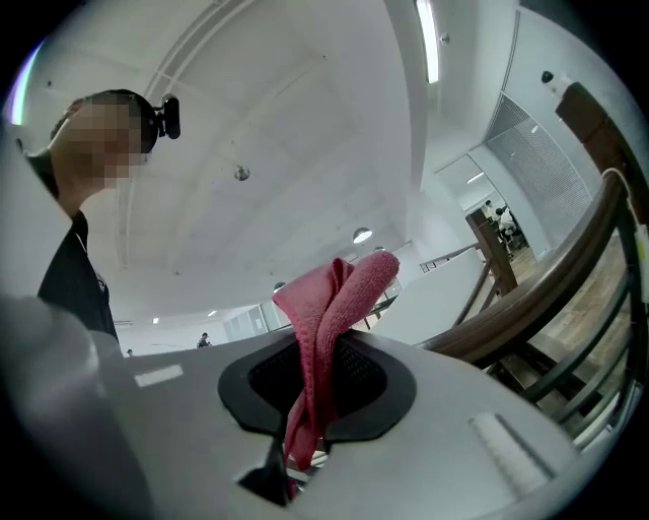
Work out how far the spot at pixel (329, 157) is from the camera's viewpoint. 2.64 m
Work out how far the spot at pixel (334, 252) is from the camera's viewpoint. 6.58 m
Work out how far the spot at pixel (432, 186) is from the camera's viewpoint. 2.07 m
